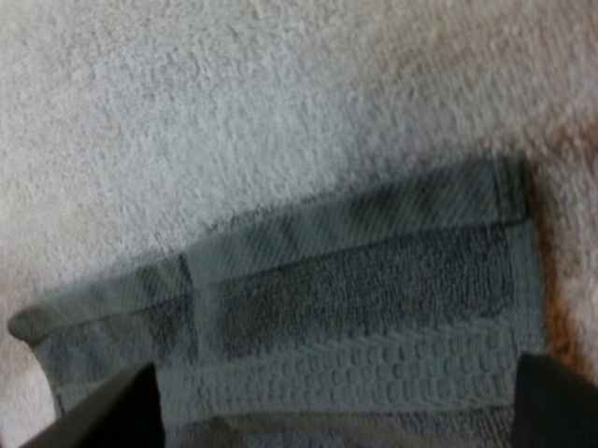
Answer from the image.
Query: How far does the point at (469, 346) lie from the point of view of this shot? Use a full sentence.
Result: In camera coordinates, the point at (469, 346) has a depth of 19.1cm.
Query: Find the distance between the point at (50, 415) and the camera. Use a full sentence.
Result: Along the camera's viewing axis, the point at (50, 415) is 37.1cm out.
Query: How far away from the viewer does the point at (224, 167) sit? Use a full sentence.
Result: The distance from the camera to the point at (224, 167) is 23.5cm.
Query: Figure out whether the point at (533, 34) or the point at (182, 107) is nearer the camera. Use a full sentence.
Result: Out of the point at (182, 107) and the point at (533, 34), closest to the camera is the point at (533, 34).
